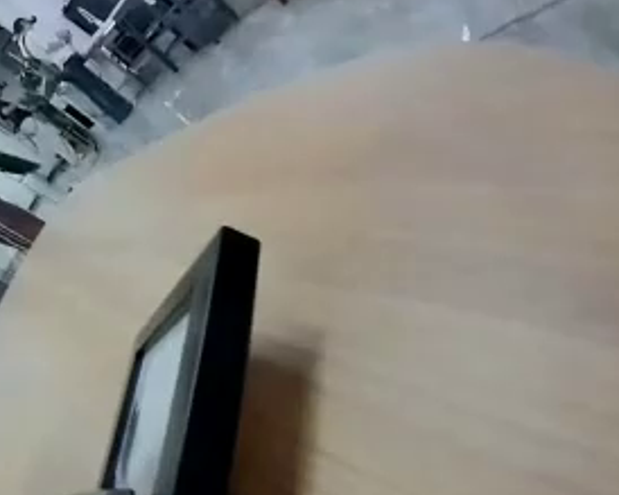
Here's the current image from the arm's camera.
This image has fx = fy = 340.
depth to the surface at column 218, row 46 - 246 cm
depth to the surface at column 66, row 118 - 337 cm
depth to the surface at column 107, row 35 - 268 cm
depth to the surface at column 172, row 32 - 266 cm
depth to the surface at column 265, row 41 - 188 cm
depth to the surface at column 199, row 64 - 248 cm
